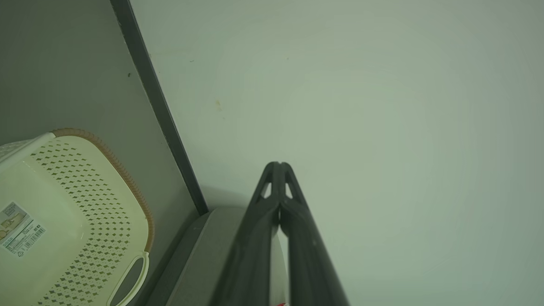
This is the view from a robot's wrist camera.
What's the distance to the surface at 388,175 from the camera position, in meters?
0.424 meters
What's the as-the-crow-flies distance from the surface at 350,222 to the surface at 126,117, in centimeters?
51.5 centimeters
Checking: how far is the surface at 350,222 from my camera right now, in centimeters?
50.3 centimeters
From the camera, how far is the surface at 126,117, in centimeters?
42.6 centimeters
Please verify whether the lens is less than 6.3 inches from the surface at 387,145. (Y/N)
N
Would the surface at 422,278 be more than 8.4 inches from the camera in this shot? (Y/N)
Y
